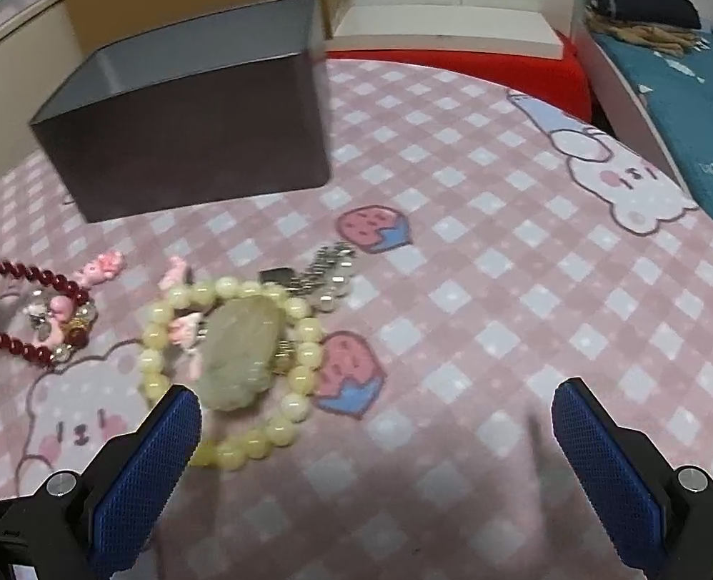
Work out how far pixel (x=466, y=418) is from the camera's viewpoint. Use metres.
approx. 0.133 m
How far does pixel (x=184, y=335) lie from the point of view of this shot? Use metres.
approx. 0.153 m
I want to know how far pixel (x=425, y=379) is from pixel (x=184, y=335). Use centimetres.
approx. 8.7 cm
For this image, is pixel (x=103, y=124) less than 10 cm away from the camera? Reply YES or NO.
NO
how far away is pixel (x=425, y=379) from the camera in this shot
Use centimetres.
approx. 14.3 cm
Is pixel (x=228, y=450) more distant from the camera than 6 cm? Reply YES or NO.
YES
